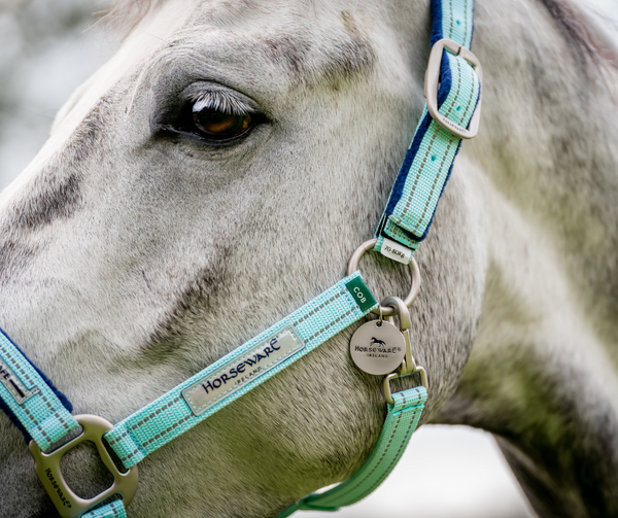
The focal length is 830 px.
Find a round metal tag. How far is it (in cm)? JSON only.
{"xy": [377, 347], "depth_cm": 46.9}
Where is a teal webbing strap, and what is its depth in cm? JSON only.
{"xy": [212, 377], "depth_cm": 45.2}
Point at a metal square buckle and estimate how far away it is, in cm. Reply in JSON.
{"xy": [435, 82], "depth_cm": 49.2}
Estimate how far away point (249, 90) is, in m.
0.460
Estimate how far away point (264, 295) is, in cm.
46.1
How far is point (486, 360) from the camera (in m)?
0.565
